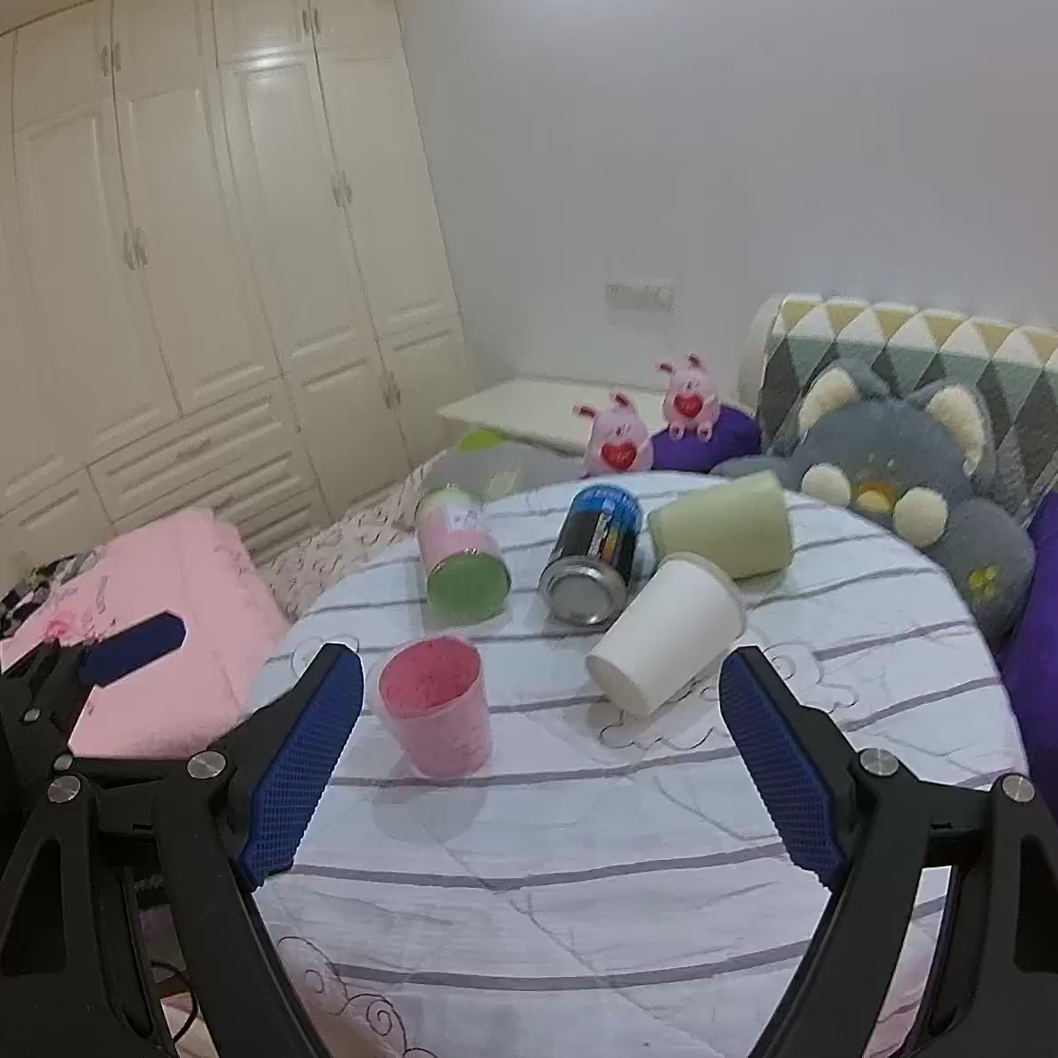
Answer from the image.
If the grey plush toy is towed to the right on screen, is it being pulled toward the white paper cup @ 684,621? No.
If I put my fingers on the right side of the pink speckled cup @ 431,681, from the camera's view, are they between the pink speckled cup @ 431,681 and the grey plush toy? Yes.
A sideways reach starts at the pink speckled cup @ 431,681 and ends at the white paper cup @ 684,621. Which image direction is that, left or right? Right.
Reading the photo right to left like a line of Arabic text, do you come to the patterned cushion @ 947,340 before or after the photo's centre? Before.
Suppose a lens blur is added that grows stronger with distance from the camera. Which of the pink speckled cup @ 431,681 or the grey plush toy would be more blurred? The grey plush toy.
